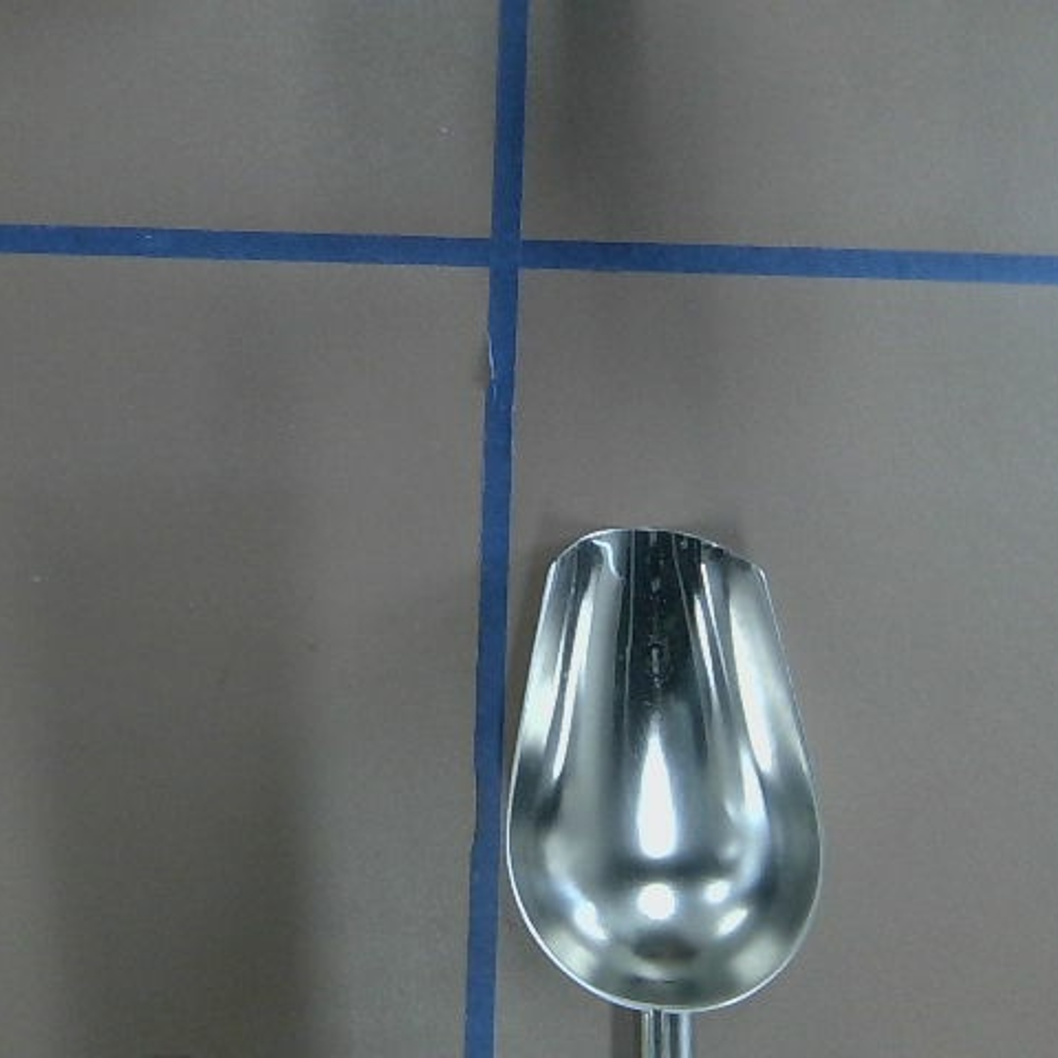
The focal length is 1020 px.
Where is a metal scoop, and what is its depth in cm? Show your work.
Pixel: (662, 772)
Edge pixels: (508, 793), (816, 793)
Apparent size = 816 - 508 = 308 px
Real size ~ 10.2 cm
Distance from the camera = focal length * real size / apparent size = 1020 * 10.2 / 308 = 33.8 cm
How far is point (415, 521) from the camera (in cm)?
35.3
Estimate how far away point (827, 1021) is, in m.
0.352
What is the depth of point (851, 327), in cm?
35.4
